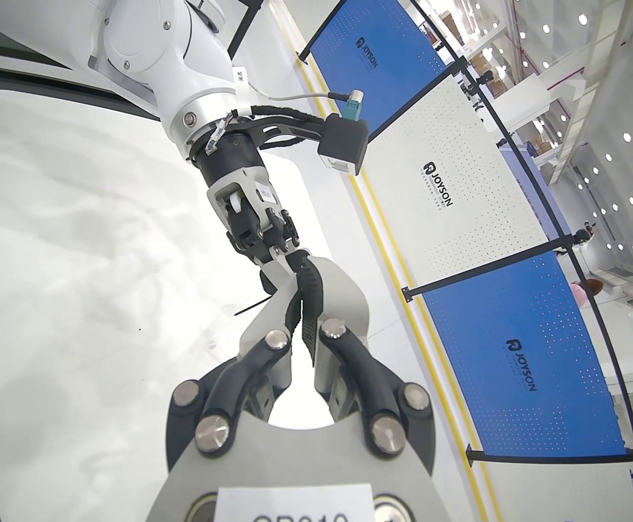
[INFO] the spot at pixel (399,134) depth value (m): 1.70
[INFO] the spot at pixel (375,15) depth value (m): 1.65
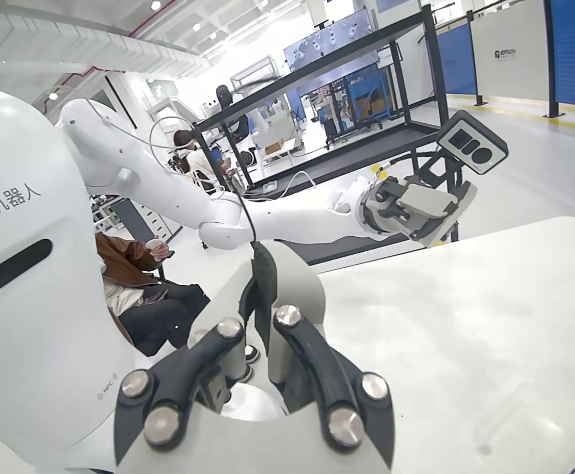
[INFO] the spot at pixel (95,131) depth value (m): 0.36
[INFO] the spot at pixel (102,360) depth value (m): 0.32
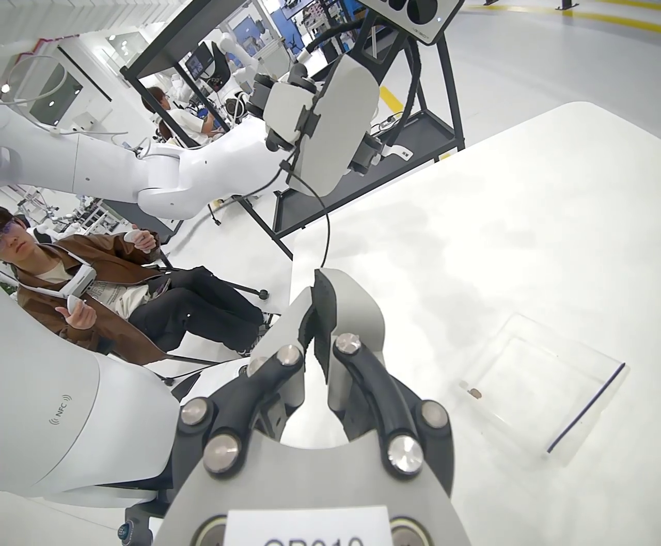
[INFO] the spot at pixel (46,263) depth value (m): 0.79
[INFO] the spot at pixel (119,281) depth value (m): 1.01
